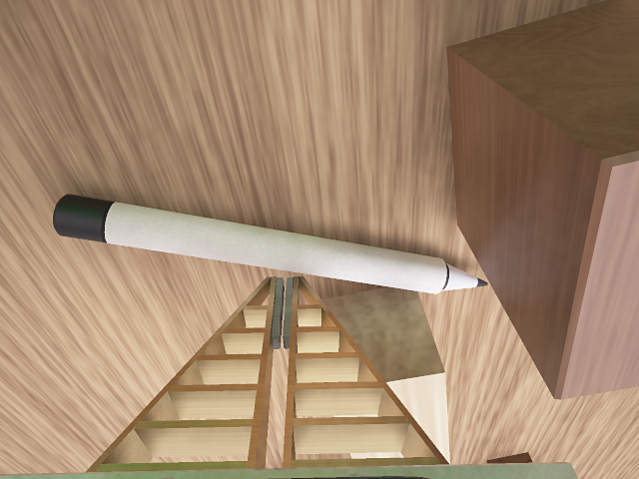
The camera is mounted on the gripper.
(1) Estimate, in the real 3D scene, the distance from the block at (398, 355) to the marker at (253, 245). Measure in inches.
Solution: 2.3 inches
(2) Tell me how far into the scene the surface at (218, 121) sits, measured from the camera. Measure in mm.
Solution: 107 millimetres
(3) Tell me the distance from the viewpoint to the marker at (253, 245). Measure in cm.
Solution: 12.0 centimetres
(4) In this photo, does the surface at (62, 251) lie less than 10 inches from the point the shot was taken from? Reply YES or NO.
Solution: YES
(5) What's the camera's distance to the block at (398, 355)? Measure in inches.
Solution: 4.9 inches
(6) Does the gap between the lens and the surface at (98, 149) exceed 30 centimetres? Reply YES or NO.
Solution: NO
